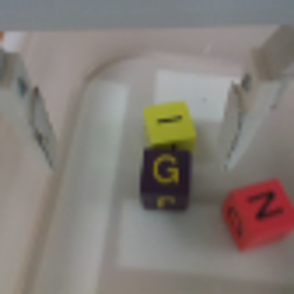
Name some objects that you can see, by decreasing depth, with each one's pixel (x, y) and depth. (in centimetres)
- yellow letter cube: [169, 124], 28.0 cm
- white plastic tray: [99, 239], 27.2 cm
- purple letter cube: [166, 173], 26.1 cm
- red letter cube: [257, 215], 24.5 cm

